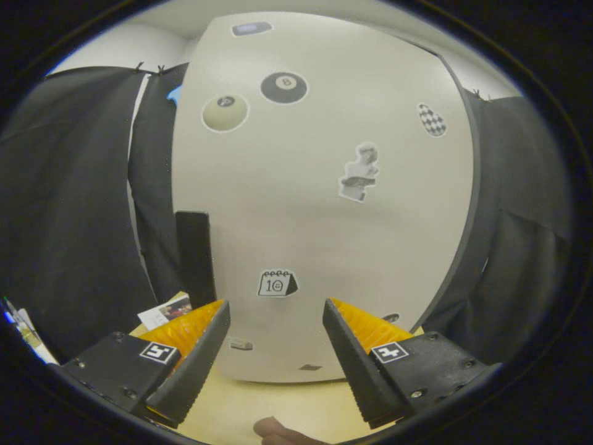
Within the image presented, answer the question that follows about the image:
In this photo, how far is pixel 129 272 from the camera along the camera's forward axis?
0.78 meters

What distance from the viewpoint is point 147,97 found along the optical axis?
0.68m

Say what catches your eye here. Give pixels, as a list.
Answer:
- floor (297, 408)
- dark handle (193, 256)
- shut shoe cabinet door (315, 204)

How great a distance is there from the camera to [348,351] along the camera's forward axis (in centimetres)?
9.1

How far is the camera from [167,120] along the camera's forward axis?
0.72 m

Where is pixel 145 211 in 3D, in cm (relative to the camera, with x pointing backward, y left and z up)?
(-82.0, 75.8, 7.3)

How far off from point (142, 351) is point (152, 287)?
1211 millimetres

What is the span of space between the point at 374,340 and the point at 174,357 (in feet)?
0.35

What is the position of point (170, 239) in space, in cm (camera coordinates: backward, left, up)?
(-84.1, 60.3, -9.0)

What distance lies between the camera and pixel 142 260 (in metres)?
0.90

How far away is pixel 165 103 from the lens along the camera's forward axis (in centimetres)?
69.5

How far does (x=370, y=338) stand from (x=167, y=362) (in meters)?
0.11

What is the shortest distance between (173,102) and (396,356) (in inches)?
46.25

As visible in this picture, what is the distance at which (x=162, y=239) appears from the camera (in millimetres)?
847

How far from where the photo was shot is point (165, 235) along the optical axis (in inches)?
33.03
